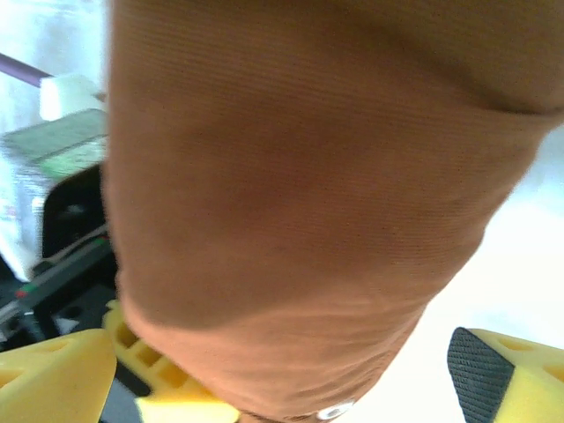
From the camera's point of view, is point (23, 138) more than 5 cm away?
Yes.
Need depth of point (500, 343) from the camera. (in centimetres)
About 7.9 cm.
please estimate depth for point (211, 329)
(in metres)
About 0.086 m.
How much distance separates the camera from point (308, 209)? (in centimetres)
About 6.8 cm.
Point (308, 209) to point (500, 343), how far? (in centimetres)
About 5.6 cm.
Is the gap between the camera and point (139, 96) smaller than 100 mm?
Yes.
